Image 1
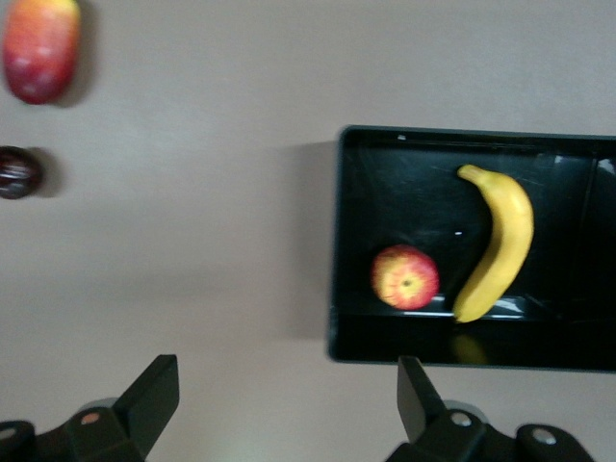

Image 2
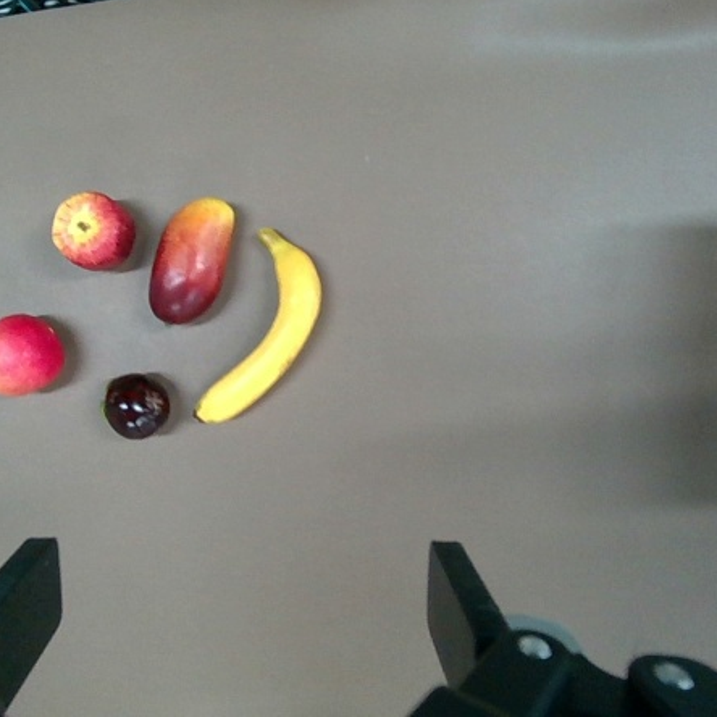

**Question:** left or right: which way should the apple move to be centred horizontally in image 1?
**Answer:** left

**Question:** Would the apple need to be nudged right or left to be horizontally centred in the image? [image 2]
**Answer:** right

